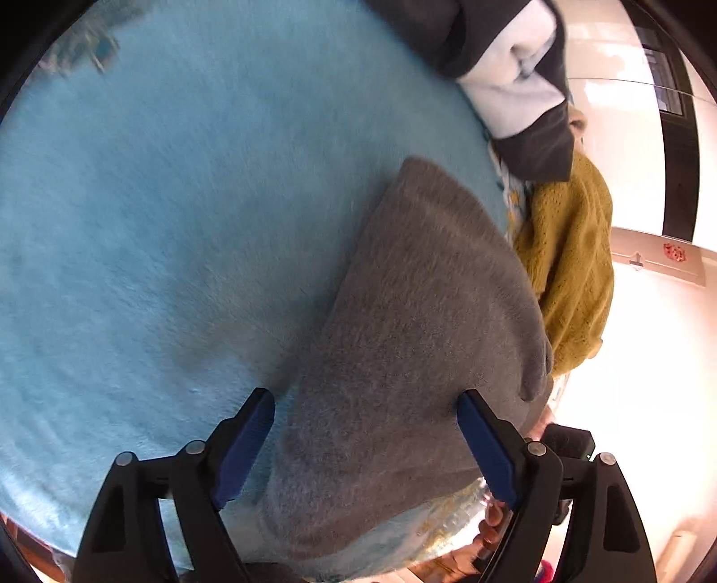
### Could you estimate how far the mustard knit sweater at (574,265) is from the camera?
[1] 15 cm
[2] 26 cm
2

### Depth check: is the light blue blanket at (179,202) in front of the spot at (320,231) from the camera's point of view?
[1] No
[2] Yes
2

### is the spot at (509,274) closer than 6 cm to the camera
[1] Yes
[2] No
2

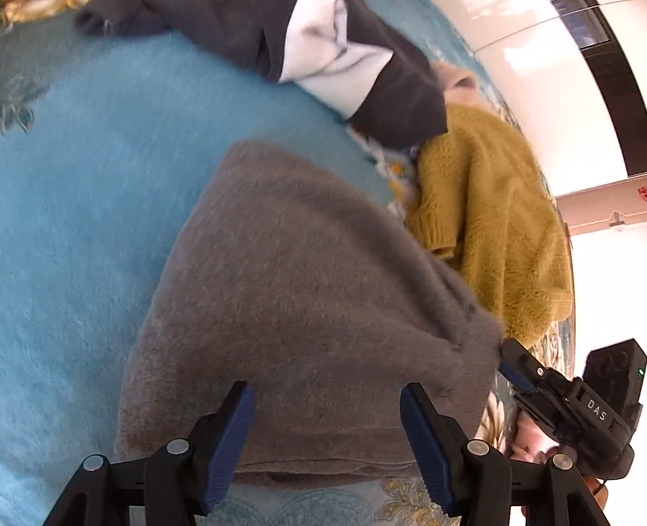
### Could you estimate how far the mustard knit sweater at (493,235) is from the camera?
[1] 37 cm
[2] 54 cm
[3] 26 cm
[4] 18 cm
3

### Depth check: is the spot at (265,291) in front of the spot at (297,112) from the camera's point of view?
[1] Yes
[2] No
1

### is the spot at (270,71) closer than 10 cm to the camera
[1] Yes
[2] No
2

